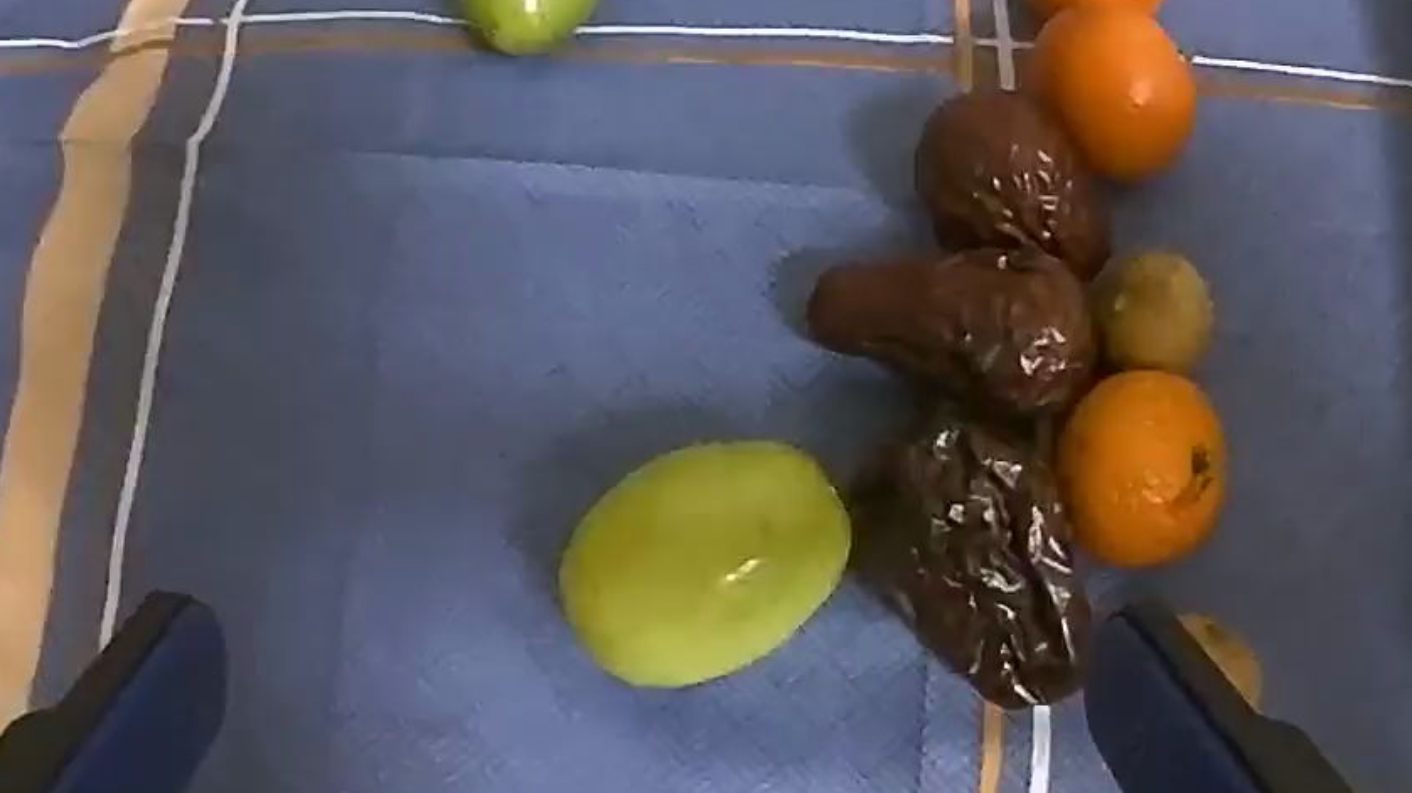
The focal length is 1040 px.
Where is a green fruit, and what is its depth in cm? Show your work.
Location: (718, 544)
Edge pixels: (578, 636), (829, 485)
Size in pixels = √((829 − 578)² + (636 − 485)²) = 293 px
Actual size ≈ 4.8 cm
Depth = focal length × actual size / size in pixels = 1040 × 4.8 / 293 = 17.0 cm
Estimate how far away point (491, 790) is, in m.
0.179
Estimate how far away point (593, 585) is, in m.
0.165
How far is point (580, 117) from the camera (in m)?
0.233
